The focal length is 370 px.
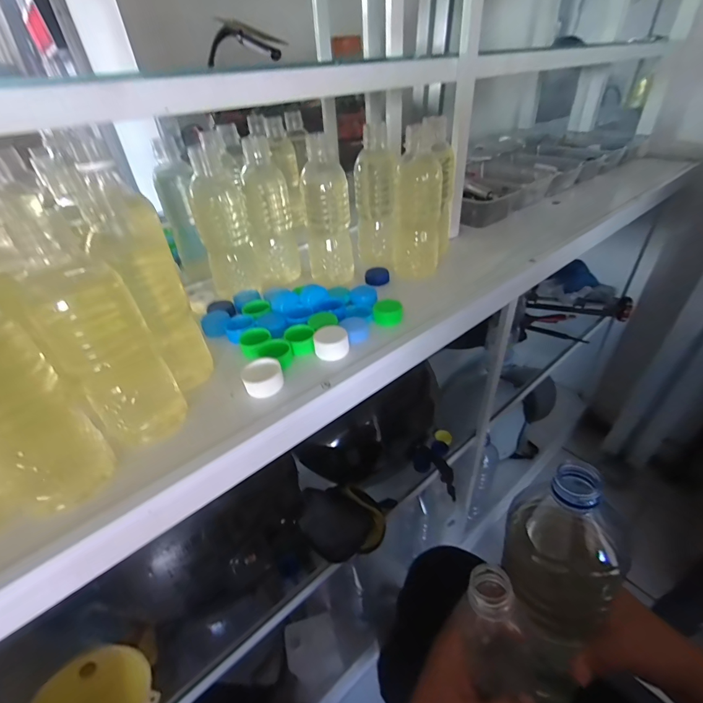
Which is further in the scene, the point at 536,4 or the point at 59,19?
the point at 59,19

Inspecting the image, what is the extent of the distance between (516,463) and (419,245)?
84.9 centimetres

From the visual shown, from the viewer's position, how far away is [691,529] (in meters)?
0.84

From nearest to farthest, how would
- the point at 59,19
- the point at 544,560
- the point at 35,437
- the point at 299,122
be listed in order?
the point at 35,437
the point at 544,560
the point at 299,122
the point at 59,19

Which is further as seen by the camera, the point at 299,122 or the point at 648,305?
the point at 648,305

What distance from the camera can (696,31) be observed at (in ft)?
2.31

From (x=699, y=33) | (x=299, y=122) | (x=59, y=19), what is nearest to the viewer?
(x=299, y=122)

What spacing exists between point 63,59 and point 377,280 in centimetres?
243.8

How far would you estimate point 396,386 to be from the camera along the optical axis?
0.60m

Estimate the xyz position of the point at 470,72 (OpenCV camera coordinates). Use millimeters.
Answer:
(142, -334, 438)

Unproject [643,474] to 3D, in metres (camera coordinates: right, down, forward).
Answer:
(0.806, 0.339, 1.012)

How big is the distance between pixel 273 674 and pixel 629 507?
920 mm

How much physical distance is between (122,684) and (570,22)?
56.16 inches

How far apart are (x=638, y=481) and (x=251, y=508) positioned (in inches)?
41.29

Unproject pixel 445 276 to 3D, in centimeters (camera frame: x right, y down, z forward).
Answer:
(13.5, -10.6, 52.3)

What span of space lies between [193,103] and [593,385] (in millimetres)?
1341

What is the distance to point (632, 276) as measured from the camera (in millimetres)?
1002

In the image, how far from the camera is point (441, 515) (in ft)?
2.63

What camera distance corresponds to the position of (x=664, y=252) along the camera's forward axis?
92.7 cm

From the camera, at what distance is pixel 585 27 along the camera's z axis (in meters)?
0.79

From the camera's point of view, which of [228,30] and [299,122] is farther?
[228,30]

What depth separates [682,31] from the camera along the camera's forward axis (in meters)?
0.70

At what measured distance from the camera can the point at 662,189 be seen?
844 mm
